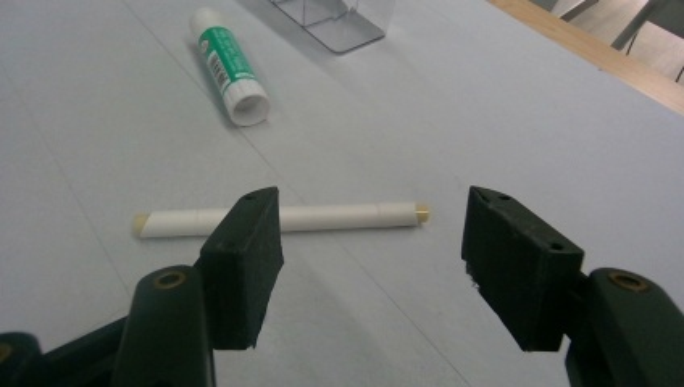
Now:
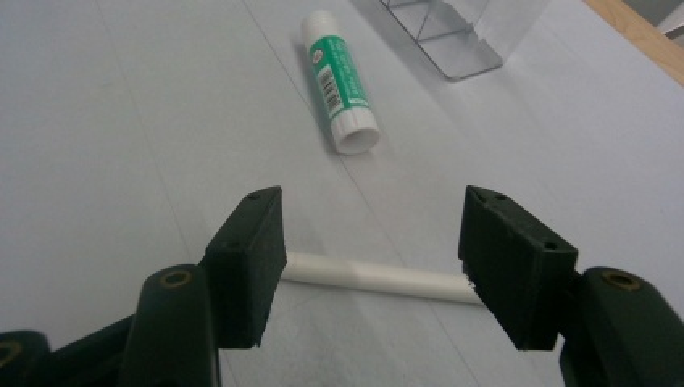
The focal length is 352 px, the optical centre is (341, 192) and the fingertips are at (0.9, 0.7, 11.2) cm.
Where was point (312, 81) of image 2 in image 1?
[205, 70]
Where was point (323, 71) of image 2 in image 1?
[210, 56]
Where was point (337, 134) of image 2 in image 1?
[229, 106]
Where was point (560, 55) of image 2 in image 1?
[437, 23]
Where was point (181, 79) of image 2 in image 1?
[77, 86]
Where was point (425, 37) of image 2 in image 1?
[311, 23]
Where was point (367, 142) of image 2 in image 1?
[261, 112]
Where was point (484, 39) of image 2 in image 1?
[364, 16]
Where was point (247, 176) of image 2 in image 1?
[149, 158]
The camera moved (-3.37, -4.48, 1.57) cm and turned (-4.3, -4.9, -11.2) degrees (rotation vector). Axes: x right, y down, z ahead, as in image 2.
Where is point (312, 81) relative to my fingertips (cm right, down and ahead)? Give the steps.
Same point in image 1: (205, 70)
Lens distortion: small
Corrected for the turn = (205, 70) rotated by (4.3, 4.9, 11.2) degrees = (263, 22)
Shift in y = 22 − 81 = -59 px
Pixels from centre = 22 − 192 = -170 px
Depth = (focal length × move down − pixels from centre × move ahead) / shift = (352 × (-4.48) − (-170) × 1.57) / (-59) = (-1576.96 − (-266.9)) / (-59) = -1310.06 / (-59) = 22.2 cm
Right of the camera = (x − centre x) × depth / focal length = (312 − 341) × 22.2 / 352 = -1.8 cm
Down from the camera = (y − centre y) × depth / focal length = (81 − 192) × 22.2 / 352 = -7.0 cm
From the fingertips = (right, down, depth) − fingertips = (-1.8, -7.0, 22.2) − (0.9, 0.7, 11.2) = (-2.7, -7.7, 11.0) cm
Would closing now pinch that exact spot? no
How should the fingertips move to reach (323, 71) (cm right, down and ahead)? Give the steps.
Same point in image 1: (210, 56)
Lens distortion: small
Corrected for the turn = (210, 56) rotated by (4.3, 4.9, 11.2) degrees = (271, 8)
Shift in y = 8 − 71 = -63 px
Pixels from centre = 8 − 192 = -184 px
Depth = (focal length × move down − pixels from centre × move ahead) / shift = (352 × (-4.48) − (-184) × 1.57) / (-63) = (-1576.96 − (-288.88)) / (-63) = -1288.08 / (-63) = 20.4 cm
Right of the camera = (x − centre x) × depth / focal length = (323 − 341) × 20.4 / 352 = -1.0 cm
Down from the camera = (y − centre y) × depth / focal length = (71 − 192) × 20.4 / 352 = -7.0 cm
From the fingertips = (right, down, depth) − fingertips = (-1.0, -7.0, 20.4) − (0.9, 0.7, 11.2) = (-1.9, -7.7, 9.2) cm
Would closing now pinch that exact spot? no
